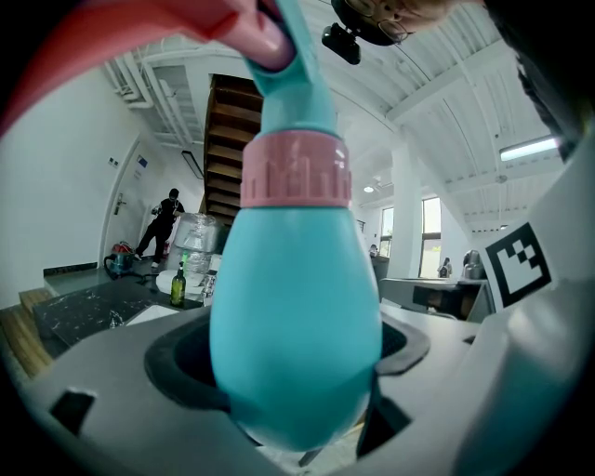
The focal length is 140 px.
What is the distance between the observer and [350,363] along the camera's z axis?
0.168ft

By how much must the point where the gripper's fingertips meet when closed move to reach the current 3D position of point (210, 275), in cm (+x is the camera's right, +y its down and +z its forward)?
(-38.9, 11.5, 43.1)

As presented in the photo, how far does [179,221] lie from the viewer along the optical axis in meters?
1.303

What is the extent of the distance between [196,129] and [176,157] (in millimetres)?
932

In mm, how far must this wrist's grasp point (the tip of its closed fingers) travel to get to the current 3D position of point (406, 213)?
1546

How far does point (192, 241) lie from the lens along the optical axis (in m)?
1.342

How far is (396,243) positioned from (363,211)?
6335 mm

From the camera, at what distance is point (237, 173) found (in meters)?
1.854

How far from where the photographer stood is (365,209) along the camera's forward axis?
22.768 ft

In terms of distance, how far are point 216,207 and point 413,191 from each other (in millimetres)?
2907

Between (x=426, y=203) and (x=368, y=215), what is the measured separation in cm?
294.5

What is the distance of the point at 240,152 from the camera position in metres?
1.655

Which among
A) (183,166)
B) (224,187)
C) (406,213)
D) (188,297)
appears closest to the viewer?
(188,297)

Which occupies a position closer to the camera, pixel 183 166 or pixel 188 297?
pixel 188 297

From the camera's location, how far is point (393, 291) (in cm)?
14.9

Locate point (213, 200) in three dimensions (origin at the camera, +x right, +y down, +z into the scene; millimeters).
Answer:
(-1448, -628, 2143)

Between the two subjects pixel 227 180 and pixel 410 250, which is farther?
pixel 227 180

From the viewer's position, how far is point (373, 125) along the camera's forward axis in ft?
3.849

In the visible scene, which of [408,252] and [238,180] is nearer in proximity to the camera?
[408,252]

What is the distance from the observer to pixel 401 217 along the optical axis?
1.237 meters

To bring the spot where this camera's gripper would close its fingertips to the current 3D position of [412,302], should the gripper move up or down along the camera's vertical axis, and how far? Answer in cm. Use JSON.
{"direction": "down", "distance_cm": 2.1}

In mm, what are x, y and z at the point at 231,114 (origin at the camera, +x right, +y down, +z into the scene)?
(-756, -1399, 1210)

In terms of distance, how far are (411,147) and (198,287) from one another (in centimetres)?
267.9

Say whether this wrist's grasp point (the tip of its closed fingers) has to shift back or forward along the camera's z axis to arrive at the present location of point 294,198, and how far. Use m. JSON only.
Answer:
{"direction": "back", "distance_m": 0.052}

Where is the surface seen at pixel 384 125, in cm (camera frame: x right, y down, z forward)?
(92.6, -119.9, 113.2)

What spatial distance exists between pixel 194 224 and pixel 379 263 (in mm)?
2206

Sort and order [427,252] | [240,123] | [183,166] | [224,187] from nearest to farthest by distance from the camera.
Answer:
[240,123] < [224,187] < [183,166] < [427,252]
